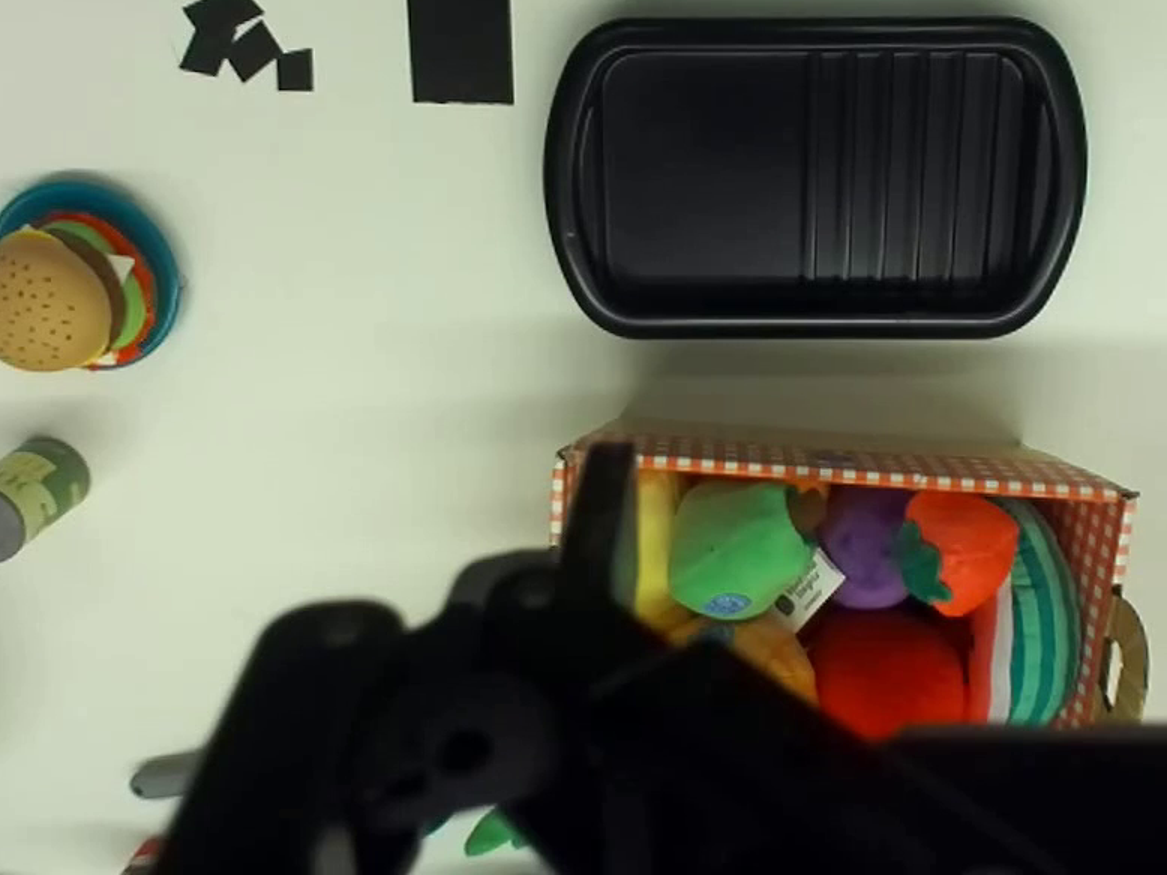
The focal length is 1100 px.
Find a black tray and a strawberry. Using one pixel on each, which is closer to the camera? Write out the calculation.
Black tray: pixel (704, 171), depth ~ 54.3 cm
Strawberry: pixel (963, 550), depth ~ 47.4 cm
Depths: 47.4 < 54.3
Closer: strawberry
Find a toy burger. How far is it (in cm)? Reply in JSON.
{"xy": [45, 296], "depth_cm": 51.2}
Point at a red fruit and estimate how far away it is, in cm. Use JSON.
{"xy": [885, 670], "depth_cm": 52.1}
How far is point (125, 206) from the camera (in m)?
0.561
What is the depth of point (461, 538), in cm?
61.6
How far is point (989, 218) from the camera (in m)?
0.547
